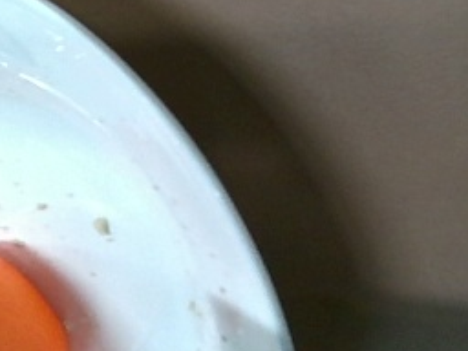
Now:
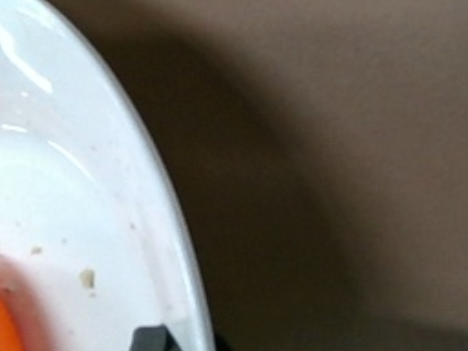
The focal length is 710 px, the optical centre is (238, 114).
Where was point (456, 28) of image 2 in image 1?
out of view
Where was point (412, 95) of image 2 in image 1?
out of view
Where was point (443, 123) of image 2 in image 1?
out of view
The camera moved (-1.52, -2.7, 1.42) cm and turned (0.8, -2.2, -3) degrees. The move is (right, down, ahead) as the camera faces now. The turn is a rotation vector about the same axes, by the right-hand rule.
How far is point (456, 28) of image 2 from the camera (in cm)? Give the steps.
In image 1: out of view, so can't triangulate
Estimated depth ≈ 14.3 cm
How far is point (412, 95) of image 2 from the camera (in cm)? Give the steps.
In image 1: out of view, so can't triangulate
Estimated depth ≈ 15.1 cm
